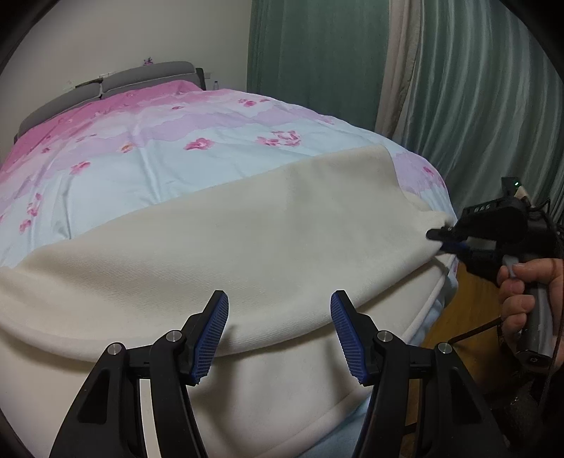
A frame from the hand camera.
[request] What's the z-distance of the point at (x=306, y=91) from the camera? Use centimeters.
[reply] around 148 cm
[request] What's the z-distance of the point at (x=361, y=124) from the camera? Use centimeters.
[reply] around 130 cm
[request] What's the z-distance of the point at (x=363, y=249) from the camera? Use centimeters.
[reply] around 20 cm
[request] What's the z-distance of the point at (x=327, y=112) from the camera? Use centimeters.
[reply] around 146 cm
[request] What's the z-distance of the point at (x=220, y=208) from the camera? Use centimeters.
[reply] around 20 cm
